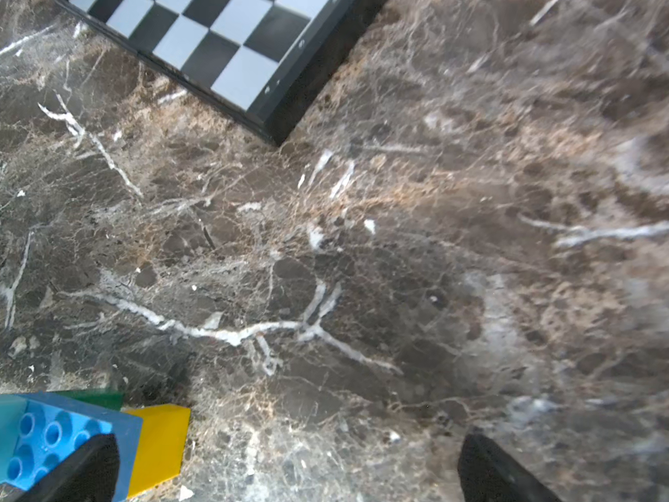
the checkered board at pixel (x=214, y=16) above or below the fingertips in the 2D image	above
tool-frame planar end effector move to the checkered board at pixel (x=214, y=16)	left 4.9 cm, up 11.8 cm
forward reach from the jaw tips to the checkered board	20.6 cm
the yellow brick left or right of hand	left
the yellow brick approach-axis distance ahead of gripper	4.7 cm
